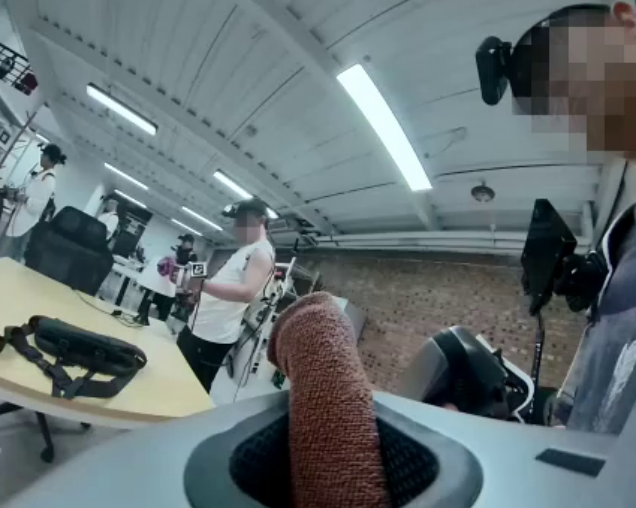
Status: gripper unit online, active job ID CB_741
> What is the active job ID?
CB_741
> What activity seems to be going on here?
People working with handheld devices
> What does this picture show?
It shows a bright workshop or office with a brick wall, where several people wearing head-mounted gear stand around tables and equipment, with a rough reddish-brown object close to the camera.
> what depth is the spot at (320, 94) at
1.83 meters
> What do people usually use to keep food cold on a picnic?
A cooler with ice packs
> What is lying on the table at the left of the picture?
It is a black bag with straps.
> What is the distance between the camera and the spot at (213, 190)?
4.59 meters
